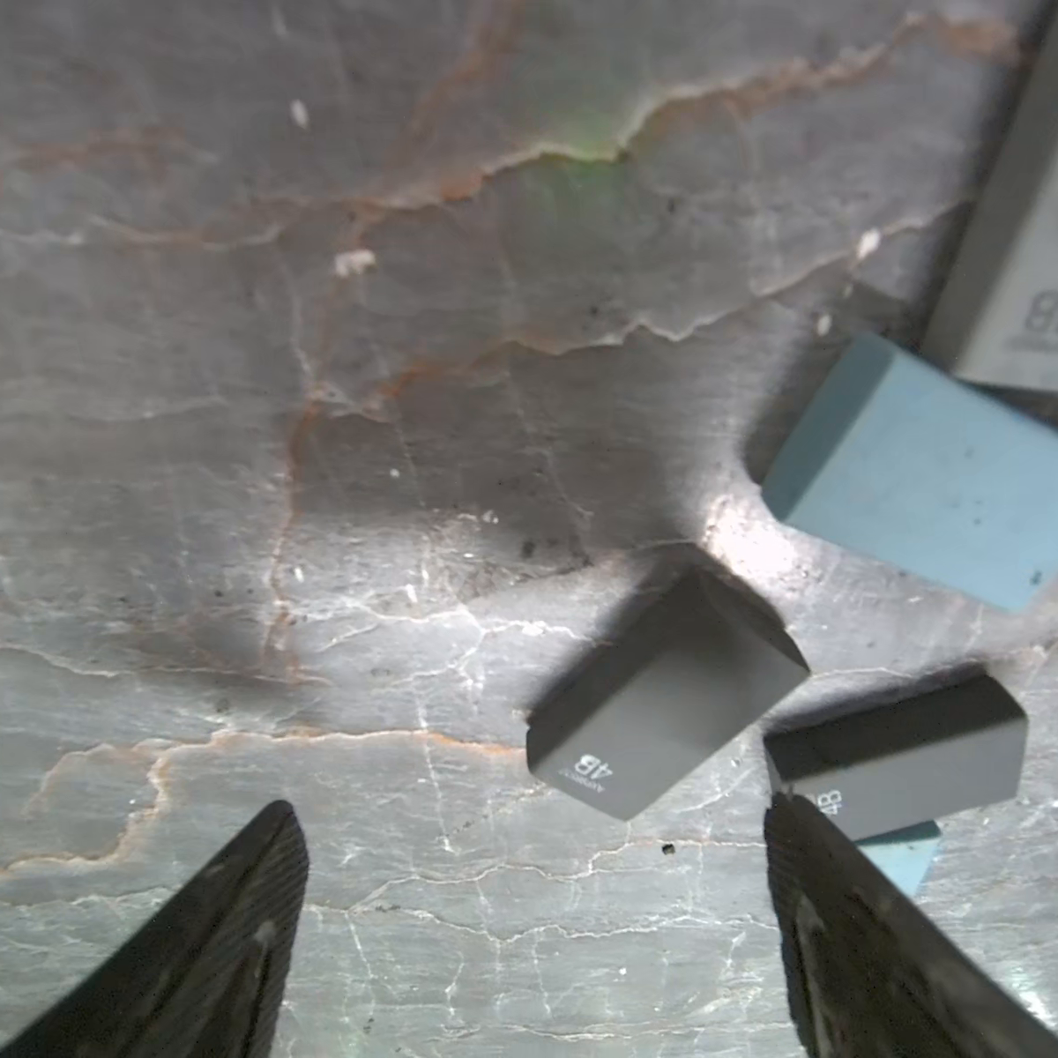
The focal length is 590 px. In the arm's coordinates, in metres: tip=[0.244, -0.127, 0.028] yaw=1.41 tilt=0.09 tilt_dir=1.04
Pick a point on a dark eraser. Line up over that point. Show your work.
Dark eraser: pixel (664, 706)
Where the gripper would land: (532, 784)
Offset right in the picture ≈ 0.021 m
Offset up in the picture ≈ 0.018 m
Picture right, in the arm's axes = (cos(yaw), sin(yaw)) = (cos(1.41), sin(1.41)) = (0.160, 0.987)
Picture up, in the arm's axes = (-sin(yaw), cos(yaw)) = (-0.987, 0.160)
Move = offset right × picture right + offset up × picture up = 0.021 × (0.160, 0.987) + 0.018 × (-0.987, 0.160) = (-0.014, 0.024) m
Goal = tip + move = (0.244, -0.127) + (-0.014, 0.024) = (0.230, -0.103) m
Length of the move = √((-0.014)² + 0.024²) = 0.028 m
Lined up before the move (within 0.02 m)? 0.028 ≥ 0.02, so no
